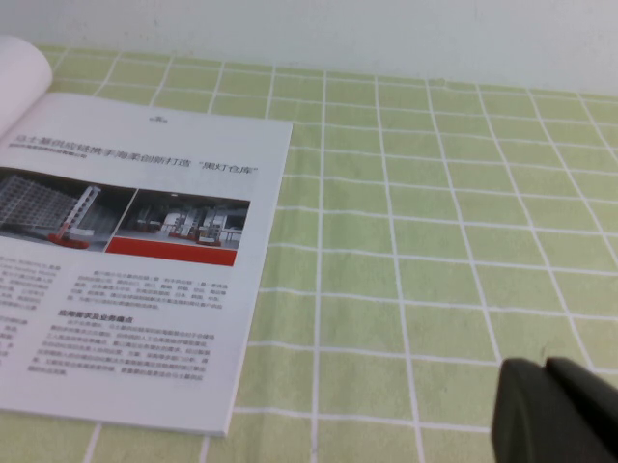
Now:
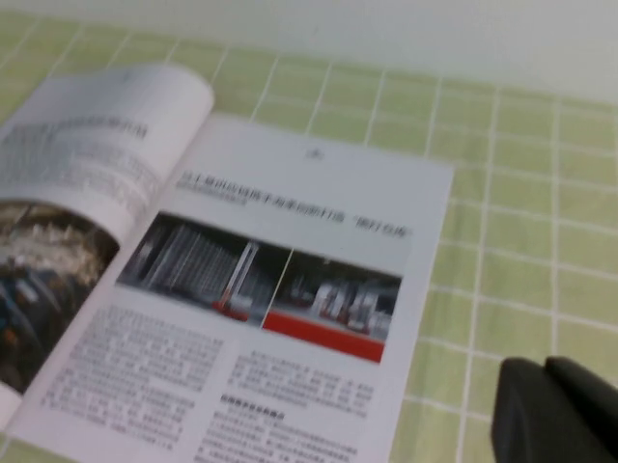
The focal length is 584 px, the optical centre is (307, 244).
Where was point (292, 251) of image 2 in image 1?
[137, 189]
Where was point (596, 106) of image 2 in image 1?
[409, 82]
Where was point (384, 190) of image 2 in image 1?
[228, 142]
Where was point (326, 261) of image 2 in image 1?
[174, 194]
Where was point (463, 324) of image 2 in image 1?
[311, 231]
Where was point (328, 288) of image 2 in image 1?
[176, 215]
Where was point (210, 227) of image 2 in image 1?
[46, 177]
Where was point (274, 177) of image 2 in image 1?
[116, 137]
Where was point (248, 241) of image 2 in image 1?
[89, 185]
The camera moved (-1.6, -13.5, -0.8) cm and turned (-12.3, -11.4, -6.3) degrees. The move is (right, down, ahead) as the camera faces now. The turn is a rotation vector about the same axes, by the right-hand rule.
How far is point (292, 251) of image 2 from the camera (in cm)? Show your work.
In image 1: (137, 189)
Lens distortion: small
With the camera's turn undone = (137, 189) rotated by (12.3, 11.4, 6.3) degrees = (267, 50)
Parallax in y = 50 - 251 = -201 px
Pixels from centre = 50 - 244 = -194 px
Depth = (focal length · move down - pixels from centre · move ahead) / parallax = (584 · (-13.5) - (-194) · (-0.8)) / (-201) = (-7884 - 155.2) / (-201) = -8039.2 / (-201) = 40.0 cm
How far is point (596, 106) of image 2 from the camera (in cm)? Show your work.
In image 1: (409, 82)
Lens distortion: small
With the camera's turn undone = (409, 82) rotated by (12.3, 11.4, 6.3) degrees = (579, -58)
Parallax in y = -58 - 106 = -164 px
Pixels from centre = -58 - 244 = -302 px
Depth = (focal length · move down - pixels from centre · move ahead) / parallax = (584 · (-13.5) - (-302) · (-0.8)) / (-164) = (-7884 - 241.6) / (-164) = -8125.6 / (-164) = 49.5 cm
